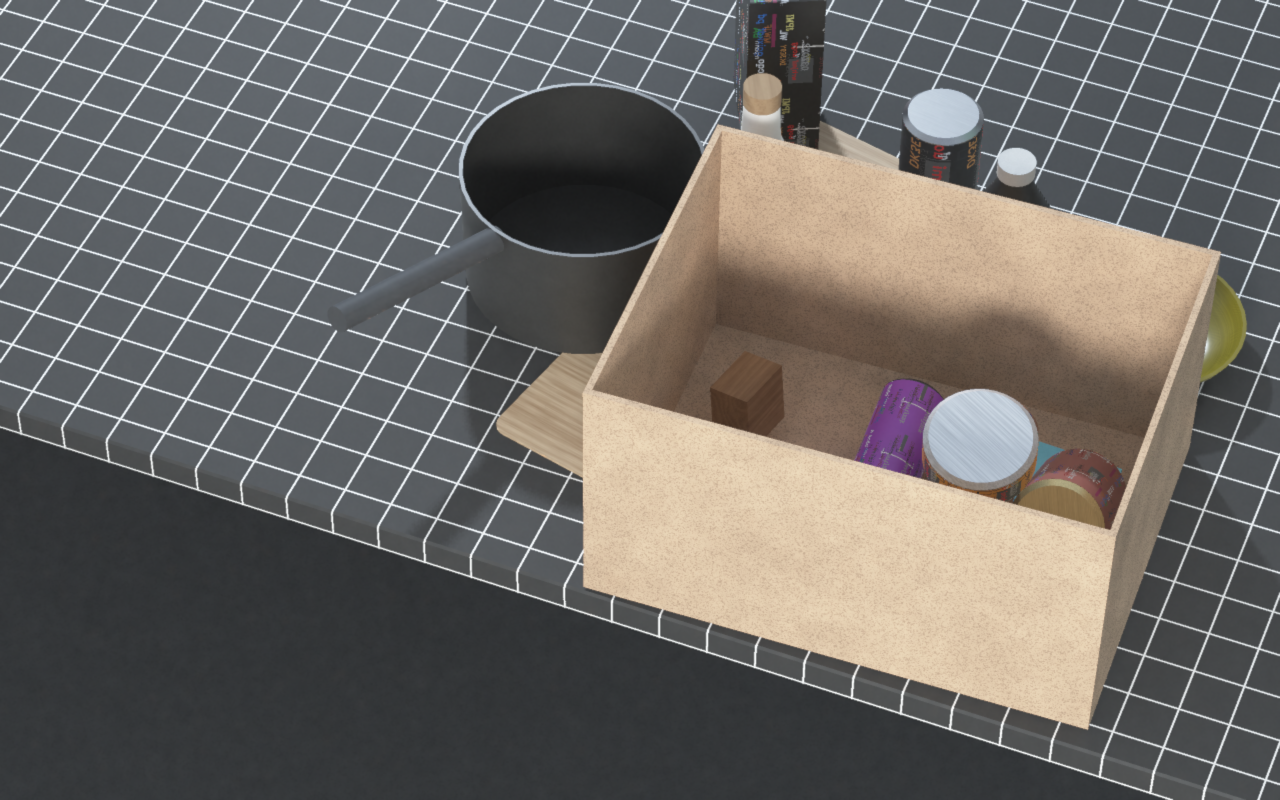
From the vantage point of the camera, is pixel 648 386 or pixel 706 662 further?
pixel 706 662

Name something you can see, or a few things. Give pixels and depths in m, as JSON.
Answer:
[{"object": "can", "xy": [980, 444], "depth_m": 2.965}]

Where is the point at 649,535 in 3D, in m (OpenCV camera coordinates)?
(0.007, 0.101, 3.017)

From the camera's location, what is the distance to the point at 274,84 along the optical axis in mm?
3468

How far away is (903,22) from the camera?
3527mm

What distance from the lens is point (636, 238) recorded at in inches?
131.37

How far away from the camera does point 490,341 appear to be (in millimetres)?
3265

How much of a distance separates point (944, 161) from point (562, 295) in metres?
0.333

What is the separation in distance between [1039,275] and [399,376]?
524mm

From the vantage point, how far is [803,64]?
131.34 inches

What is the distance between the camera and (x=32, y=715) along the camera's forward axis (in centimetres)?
379.8

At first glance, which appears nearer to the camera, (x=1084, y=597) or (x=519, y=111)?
(x=1084, y=597)

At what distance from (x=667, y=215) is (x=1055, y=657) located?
1.962 ft

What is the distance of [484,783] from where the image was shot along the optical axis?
374.8cm

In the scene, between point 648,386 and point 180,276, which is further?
point 180,276

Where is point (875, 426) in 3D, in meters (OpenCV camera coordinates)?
(0.182, 0.020, 3.113)

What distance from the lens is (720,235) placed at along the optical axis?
3197 millimetres

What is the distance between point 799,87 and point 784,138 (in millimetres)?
59
